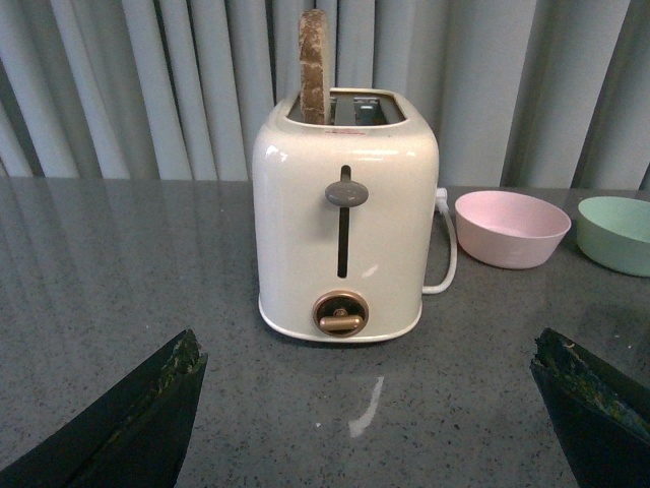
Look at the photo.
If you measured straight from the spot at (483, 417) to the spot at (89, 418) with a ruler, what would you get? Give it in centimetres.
24.8
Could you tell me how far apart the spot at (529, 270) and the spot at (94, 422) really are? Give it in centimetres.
42.0
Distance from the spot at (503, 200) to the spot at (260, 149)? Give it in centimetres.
33.7
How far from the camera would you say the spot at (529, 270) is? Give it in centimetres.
40.8
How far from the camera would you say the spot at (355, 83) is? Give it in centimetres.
53.3
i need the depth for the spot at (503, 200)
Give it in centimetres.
47.5
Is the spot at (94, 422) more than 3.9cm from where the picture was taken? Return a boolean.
True
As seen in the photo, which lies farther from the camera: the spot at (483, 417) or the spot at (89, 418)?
spot at (483, 417)
